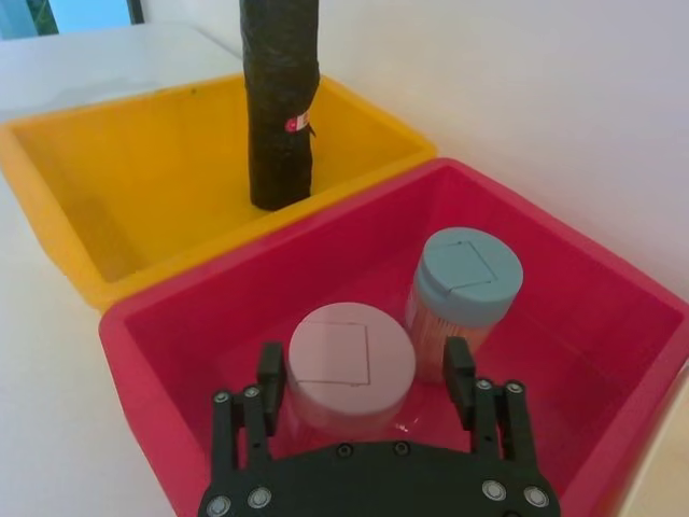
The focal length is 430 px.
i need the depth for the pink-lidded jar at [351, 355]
Seen from the camera, the pink-lidded jar at [351, 355] lies at a depth of 15.4 centimeters.
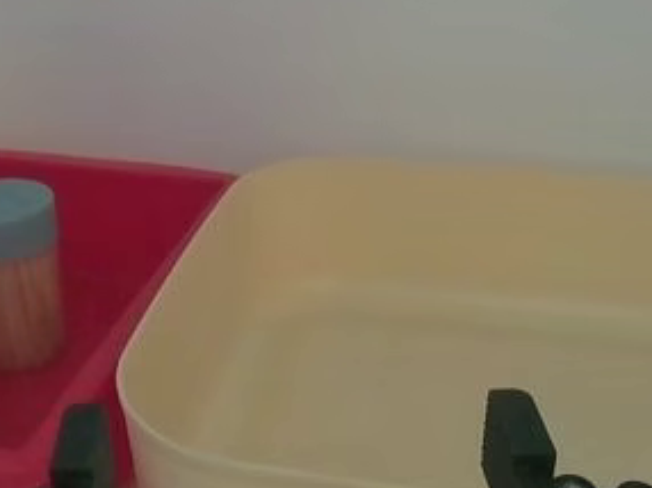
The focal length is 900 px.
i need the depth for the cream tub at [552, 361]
Seen from the camera, the cream tub at [552, 361] lies at a depth of 40.2 centimeters.
